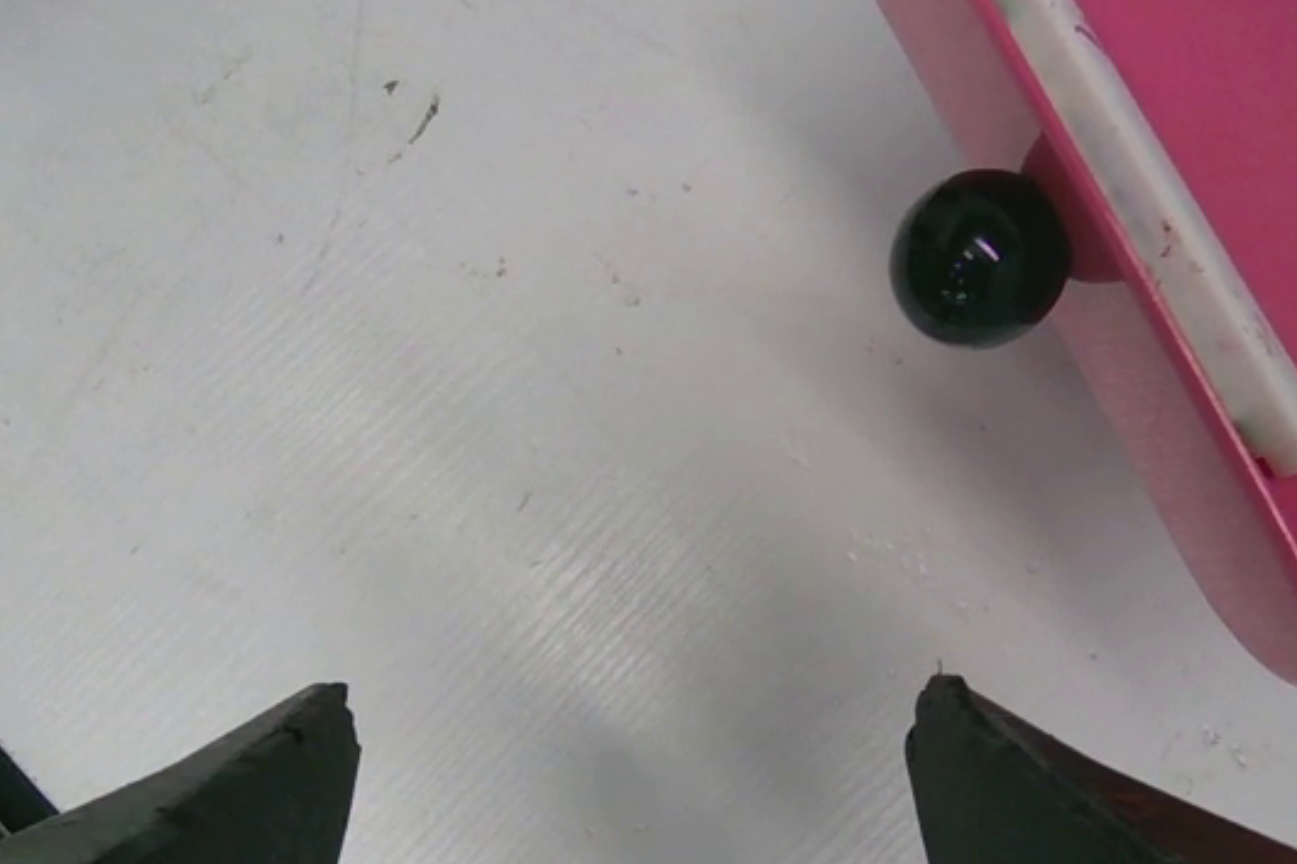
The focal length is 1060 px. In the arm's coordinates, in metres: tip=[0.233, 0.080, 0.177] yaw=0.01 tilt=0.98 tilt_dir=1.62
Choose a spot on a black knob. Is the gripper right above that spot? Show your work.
Black knob: pixel (980, 253)
Spot straight below the gripper: (673, 699)
Offset right in the image ~ 0.058 m
Offset up in the image ~ 0.076 m
Image right, in the arm's axes = (cos(yaw), sin(yaw)) = (cos(0.01), sin(0.01)) = (1.000, 0.010)
Image up, in the arm's axes = (-sin(yaw), cos(yaw)) = (-0.010, 1.000)
Move = offset right * image right + offset up * image up = 0.058 * (1.000, 0.010) + 0.076 * (-0.010, 1.000) = (0.057, 0.077) m
Goal = tip + move = (0.233, 0.080) + (0.057, 0.077) = (0.290, 0.157) m
Distance to move = sqrt(0.057**2 + 0.077**2) = 0.096 m
Lined up (within 0.02 m)? 0.096 >= 0.02, so no
